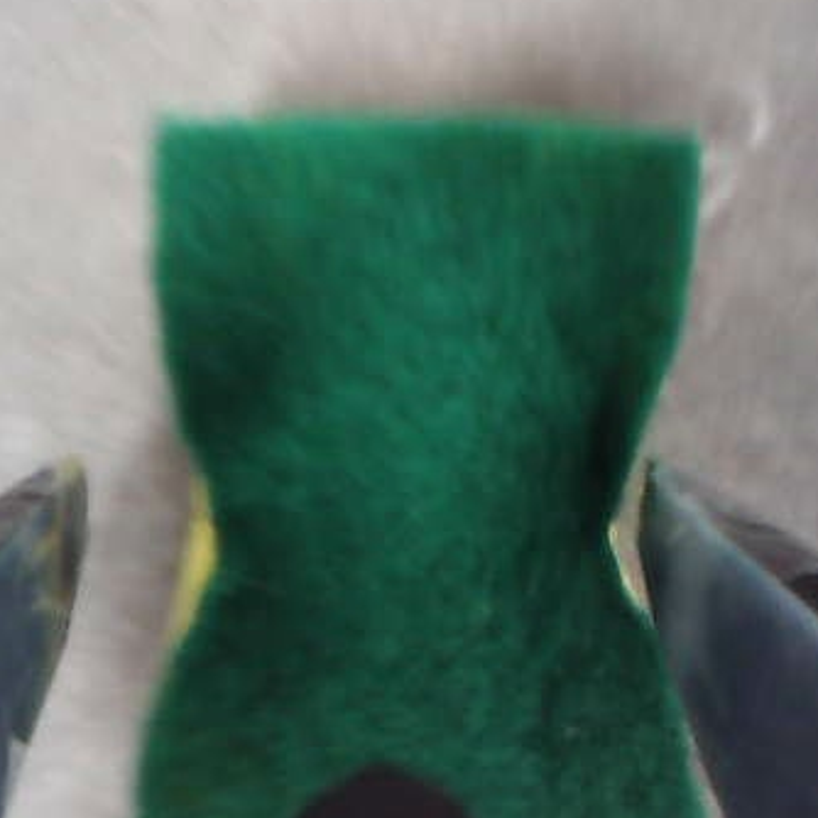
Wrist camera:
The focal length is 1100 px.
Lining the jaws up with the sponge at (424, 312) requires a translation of 0.8 centimeters right and 1.8 centimeters up.
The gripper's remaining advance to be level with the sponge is 1.1 centimeters.
